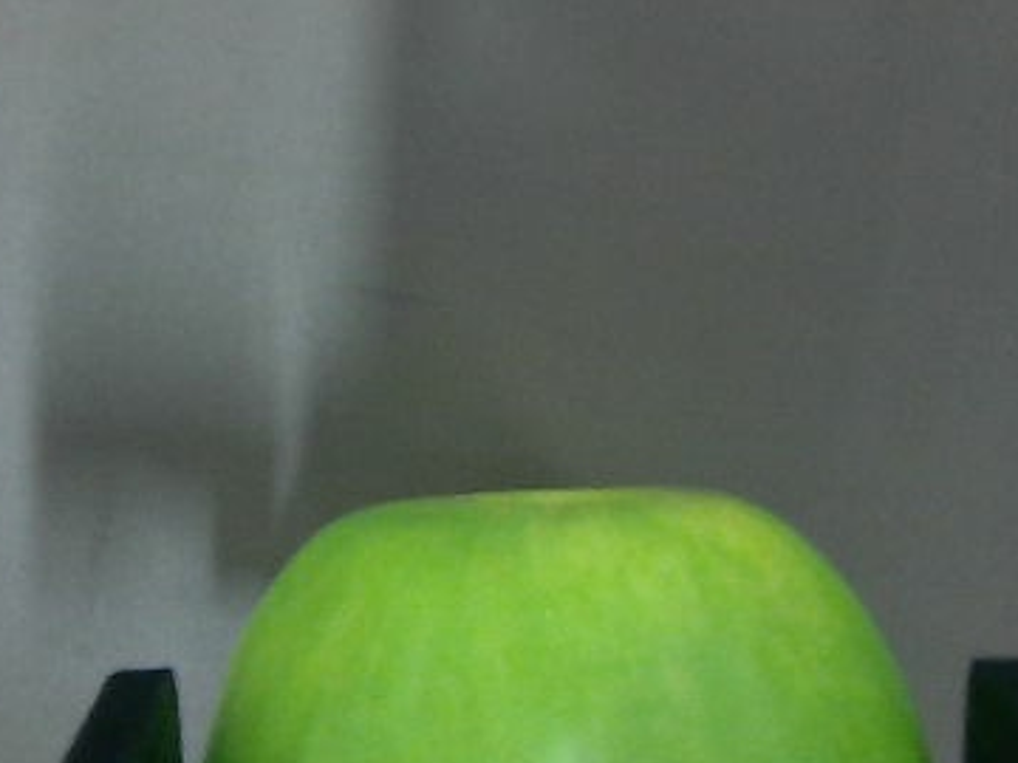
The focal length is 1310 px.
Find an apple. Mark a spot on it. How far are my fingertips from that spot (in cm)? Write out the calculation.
Where the fingertips would meet: at (564, 695), depth ≈ 16.0 cm
Apple: at (541, 693), depth ≈ 13.4 cm
Forward = object depth - fingertip depth = 13.4 - 16.0 = -2.6 cm
Right of the fingertips ≈ -0.4 cm
Down from the fingertips ≈ -1.0 cm
Total distance = sqrt(forward^2 + right^2 + down^2) = sqrt((-2.6)^2 + (-0.4)^2 + (-1.0)^2) = 2.8 cm
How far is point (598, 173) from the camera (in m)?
0.18
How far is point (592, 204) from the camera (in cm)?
18.1
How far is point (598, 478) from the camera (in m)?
0.18
